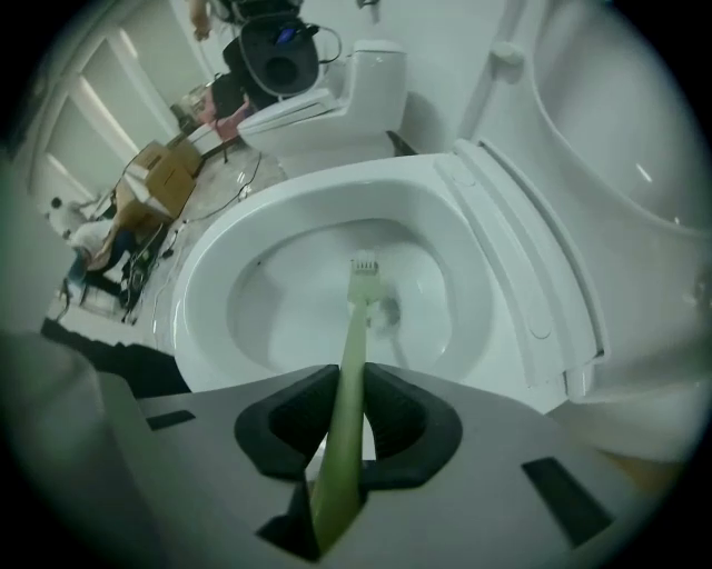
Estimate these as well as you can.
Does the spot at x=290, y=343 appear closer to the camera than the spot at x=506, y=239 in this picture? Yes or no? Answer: No
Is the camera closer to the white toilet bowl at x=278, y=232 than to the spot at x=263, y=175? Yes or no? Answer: Yes
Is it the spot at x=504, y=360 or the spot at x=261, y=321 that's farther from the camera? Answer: The spot at x=261, y=321, it's more distant.
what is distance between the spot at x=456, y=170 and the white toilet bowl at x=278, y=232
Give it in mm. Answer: It comes to 293mm.
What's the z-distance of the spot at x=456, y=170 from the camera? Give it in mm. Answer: Around 193mm.
